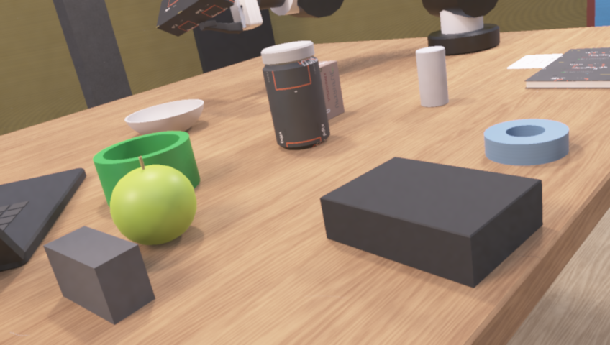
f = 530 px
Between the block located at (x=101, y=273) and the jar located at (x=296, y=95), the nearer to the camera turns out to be the block.
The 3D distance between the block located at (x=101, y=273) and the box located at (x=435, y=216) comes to 20.0 cm.
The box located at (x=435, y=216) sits 30.7 cm from the camera.
